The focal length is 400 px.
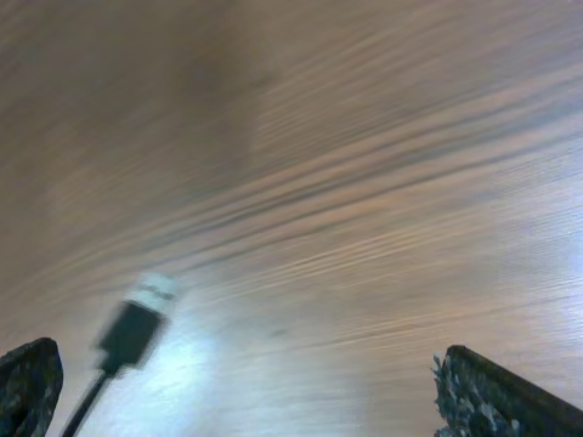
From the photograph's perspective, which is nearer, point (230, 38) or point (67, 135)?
point (230, 38)

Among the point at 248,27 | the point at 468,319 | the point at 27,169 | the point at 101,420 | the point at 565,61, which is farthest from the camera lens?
the point at 101,420

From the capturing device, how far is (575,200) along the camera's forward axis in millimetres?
173

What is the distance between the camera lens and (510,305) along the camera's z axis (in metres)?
0.196

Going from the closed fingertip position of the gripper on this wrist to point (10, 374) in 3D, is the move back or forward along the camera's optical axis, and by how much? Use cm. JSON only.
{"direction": "back", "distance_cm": 2.4}

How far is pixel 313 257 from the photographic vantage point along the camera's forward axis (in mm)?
213

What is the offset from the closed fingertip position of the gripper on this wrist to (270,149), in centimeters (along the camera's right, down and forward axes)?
(-0.2, -6.9, 10.1)

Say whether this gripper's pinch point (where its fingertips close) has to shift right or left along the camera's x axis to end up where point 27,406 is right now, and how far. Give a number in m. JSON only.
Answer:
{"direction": "left", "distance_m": 0.045}

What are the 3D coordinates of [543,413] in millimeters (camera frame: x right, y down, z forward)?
(40, 31, 67)

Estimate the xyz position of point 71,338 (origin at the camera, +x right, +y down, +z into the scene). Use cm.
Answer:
(-17.3, 9.4, 29.3)

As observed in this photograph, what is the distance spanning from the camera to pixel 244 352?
0.251 meters

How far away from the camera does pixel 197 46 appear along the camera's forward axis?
185 mm

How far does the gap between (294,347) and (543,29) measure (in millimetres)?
194

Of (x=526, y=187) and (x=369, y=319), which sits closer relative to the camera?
(x=526, y=187)

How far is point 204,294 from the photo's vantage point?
242 millimetres

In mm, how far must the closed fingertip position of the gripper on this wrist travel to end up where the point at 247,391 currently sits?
190

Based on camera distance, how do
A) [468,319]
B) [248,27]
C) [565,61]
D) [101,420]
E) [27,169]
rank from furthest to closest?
[101,420] → [27,169] → [468,319] → [248,27] → [565,61]

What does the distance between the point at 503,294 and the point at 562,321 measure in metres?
0.028

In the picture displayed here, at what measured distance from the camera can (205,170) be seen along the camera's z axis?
20.9cm

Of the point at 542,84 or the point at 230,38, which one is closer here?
the point at 542,84

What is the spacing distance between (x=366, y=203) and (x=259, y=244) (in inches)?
2.46

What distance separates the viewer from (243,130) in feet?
0.641

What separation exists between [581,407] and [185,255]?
0.722ft

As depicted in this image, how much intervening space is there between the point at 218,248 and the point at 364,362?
0.107m

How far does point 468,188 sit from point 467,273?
4.3 cm

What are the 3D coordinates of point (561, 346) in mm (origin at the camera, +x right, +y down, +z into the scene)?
(127, 61, 198)

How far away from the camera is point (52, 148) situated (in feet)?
0.752
